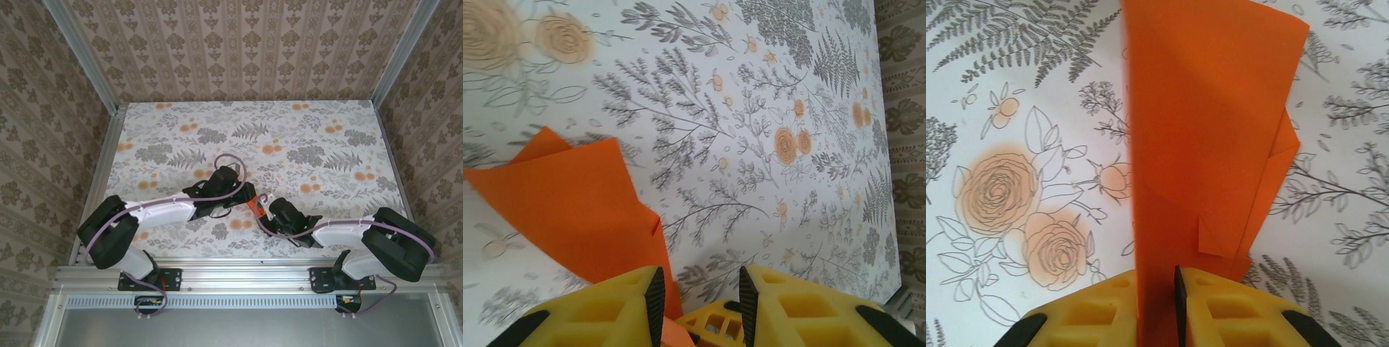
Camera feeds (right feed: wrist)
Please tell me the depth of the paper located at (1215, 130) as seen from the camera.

5 in

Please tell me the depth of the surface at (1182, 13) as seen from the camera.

5 in

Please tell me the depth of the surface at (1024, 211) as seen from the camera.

5 in

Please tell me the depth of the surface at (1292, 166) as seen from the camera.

4 in

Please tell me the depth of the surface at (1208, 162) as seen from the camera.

4 in

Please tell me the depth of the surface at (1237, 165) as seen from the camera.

4 in

